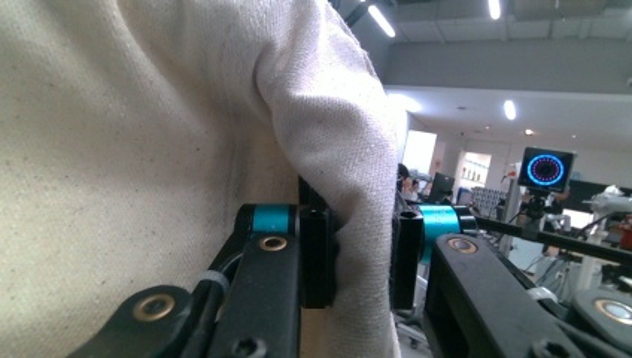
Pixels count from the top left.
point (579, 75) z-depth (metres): 4.51
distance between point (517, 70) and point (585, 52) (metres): 0.80
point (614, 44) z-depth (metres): 4.32
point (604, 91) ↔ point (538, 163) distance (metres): 4.75
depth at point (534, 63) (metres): 4.79
